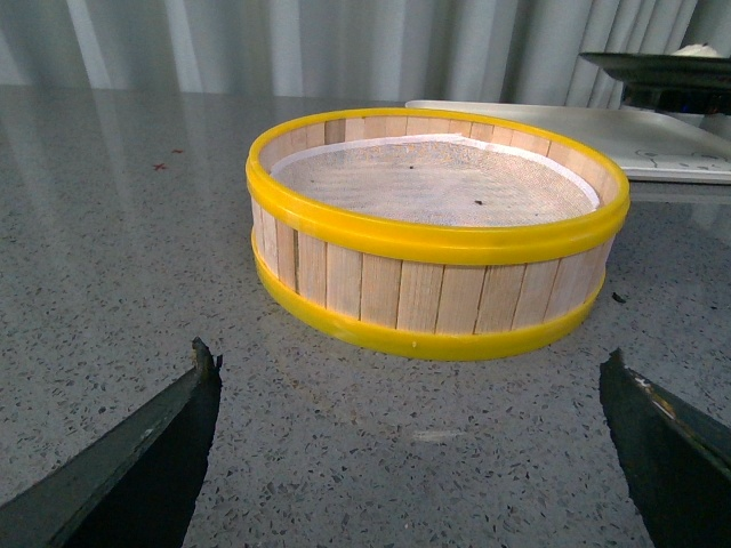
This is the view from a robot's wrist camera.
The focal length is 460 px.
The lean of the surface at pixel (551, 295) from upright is 1°.
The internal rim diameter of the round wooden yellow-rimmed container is 21.6cm.
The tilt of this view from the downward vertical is 58°.
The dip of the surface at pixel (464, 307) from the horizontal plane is 90°.
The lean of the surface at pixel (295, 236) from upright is 3°.
